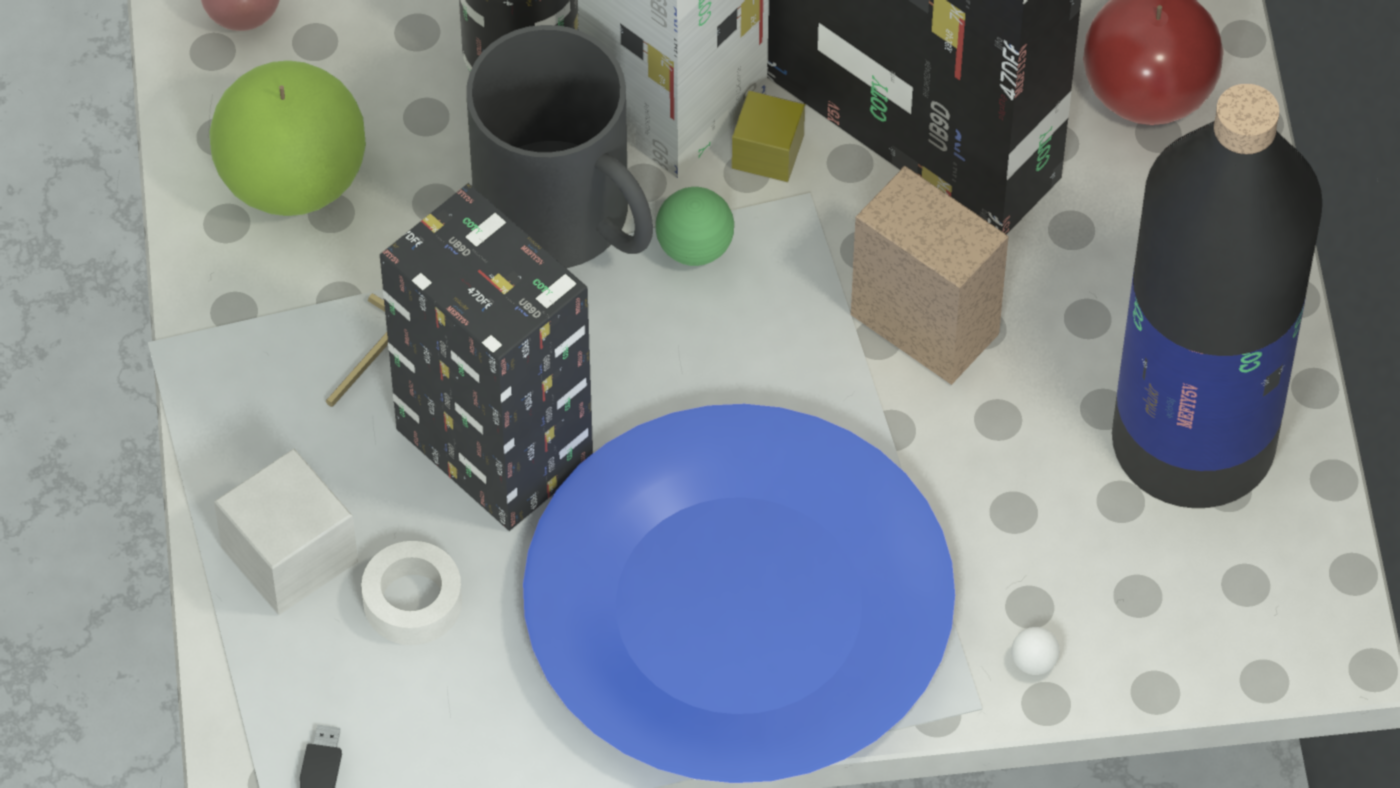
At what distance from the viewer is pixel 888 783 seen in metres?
3.517

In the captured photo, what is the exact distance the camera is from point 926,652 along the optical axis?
267.1cm

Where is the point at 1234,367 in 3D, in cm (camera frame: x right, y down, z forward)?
(26.9, -1.3, 261.4)

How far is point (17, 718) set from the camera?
3.542m

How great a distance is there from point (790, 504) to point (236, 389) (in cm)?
30.4

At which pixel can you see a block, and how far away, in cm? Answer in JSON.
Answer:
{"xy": [286, 531], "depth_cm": 266.9}

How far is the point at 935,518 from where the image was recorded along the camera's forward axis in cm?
270.9

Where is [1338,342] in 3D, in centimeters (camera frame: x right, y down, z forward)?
(39.9, -3.2, 324.4)

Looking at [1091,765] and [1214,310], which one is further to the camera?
[1091,765]

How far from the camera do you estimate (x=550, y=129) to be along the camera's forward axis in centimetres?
284.0

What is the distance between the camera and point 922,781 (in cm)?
351.8

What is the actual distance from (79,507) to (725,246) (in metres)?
0.960

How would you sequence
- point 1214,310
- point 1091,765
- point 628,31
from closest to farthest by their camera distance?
point 1214,310, point 628,31, point 1091,765

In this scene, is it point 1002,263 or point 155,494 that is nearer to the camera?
point 1002,263

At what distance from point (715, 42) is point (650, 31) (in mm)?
44

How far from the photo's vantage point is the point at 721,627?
269.4 cm

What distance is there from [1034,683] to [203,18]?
2.018 ft

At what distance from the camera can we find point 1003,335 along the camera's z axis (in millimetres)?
2792
